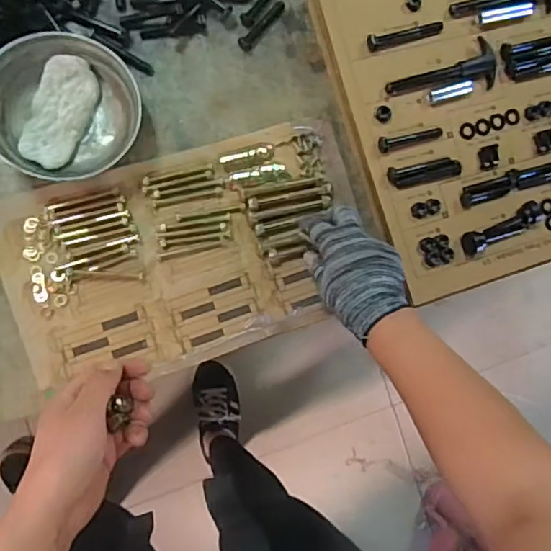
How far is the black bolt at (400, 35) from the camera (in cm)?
62.5
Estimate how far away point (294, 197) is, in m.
0.615
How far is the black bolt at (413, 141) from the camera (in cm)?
62.5
